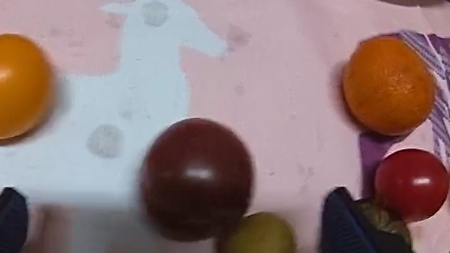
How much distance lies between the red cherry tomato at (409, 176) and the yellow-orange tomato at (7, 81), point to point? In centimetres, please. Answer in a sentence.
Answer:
The 3D distance between the red cherry tomato at (409, 176) and the yellow-orange tomato at (7, 81) comes to 15.0 cm.
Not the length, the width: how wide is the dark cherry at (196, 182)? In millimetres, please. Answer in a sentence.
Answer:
The dark cherry at (196, 182) is approximately 35 mm in width.
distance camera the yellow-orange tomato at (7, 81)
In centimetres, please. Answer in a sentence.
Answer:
In camera coordinates, the yellow-orange tomato at (7, 81) has a depth of 13.0 cm.
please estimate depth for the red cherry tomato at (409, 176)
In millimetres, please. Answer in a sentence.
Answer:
Seen from the camera, the red cherry tomato at (409, 176) lies at a depth of 134 mm.
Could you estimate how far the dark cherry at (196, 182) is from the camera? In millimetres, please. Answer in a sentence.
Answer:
Measured from the camera, the dark cherry at (196, 182) is 115 mm away.
